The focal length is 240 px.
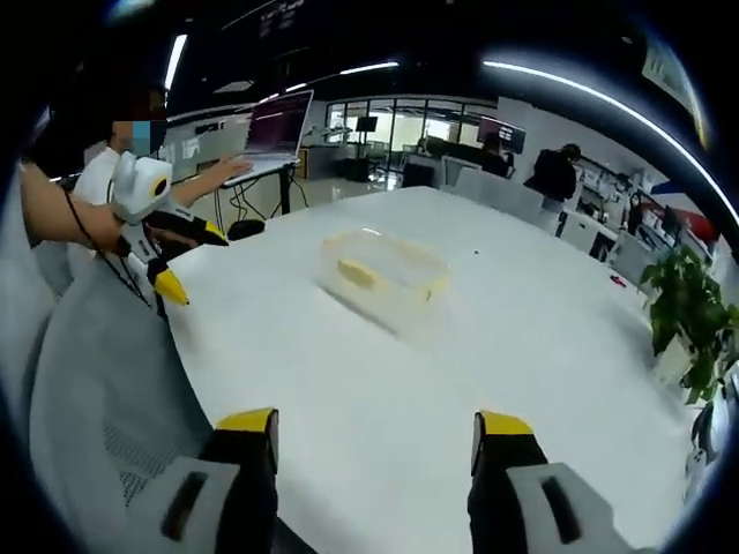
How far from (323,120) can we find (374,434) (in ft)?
20.344

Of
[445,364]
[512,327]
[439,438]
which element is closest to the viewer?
[439,438]

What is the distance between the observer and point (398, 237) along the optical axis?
562mm

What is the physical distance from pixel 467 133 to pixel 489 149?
2.898 meters

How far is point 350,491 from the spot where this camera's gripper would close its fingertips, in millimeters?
117

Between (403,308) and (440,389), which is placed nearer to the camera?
(440,389)

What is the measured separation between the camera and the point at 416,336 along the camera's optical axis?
312mm

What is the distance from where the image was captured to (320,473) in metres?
0.167

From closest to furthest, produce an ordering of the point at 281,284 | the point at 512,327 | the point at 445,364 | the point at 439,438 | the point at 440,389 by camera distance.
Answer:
1. the point at 439,438
2. the point at 440,389
3. the point at 445,364
4. the point at 512,327
5. the point at 281,284

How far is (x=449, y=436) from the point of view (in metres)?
0.201

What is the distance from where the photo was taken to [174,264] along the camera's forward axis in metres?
0.414

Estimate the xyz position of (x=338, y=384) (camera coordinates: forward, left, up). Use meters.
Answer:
(0.246, 0.035, -0.095)

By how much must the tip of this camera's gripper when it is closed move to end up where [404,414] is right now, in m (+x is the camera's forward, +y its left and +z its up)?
(0.094, -0.022, -0.064)

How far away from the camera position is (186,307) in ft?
1.026

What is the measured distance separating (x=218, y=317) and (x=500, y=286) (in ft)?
1.608

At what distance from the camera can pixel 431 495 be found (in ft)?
0.502

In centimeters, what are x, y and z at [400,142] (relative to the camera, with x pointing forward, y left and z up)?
(463.0, -64.1, 343.4)

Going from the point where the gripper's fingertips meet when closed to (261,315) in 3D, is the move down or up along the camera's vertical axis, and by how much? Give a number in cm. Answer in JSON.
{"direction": "up", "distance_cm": 2.8}

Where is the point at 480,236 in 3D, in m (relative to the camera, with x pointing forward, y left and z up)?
(0.632, -0.313, 0.172)

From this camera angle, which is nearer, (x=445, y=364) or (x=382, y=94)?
(x=445, y=364)

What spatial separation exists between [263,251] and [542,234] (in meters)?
0.979

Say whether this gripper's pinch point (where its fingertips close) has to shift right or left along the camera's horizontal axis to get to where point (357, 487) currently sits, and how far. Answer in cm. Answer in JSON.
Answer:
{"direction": "left", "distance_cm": 2.3}

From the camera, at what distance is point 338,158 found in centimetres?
449.4

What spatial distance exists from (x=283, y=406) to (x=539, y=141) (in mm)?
5075

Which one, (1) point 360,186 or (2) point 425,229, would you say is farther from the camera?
(1) point 360,186

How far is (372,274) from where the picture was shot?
0.288 metres

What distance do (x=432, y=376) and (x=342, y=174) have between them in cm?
526.3
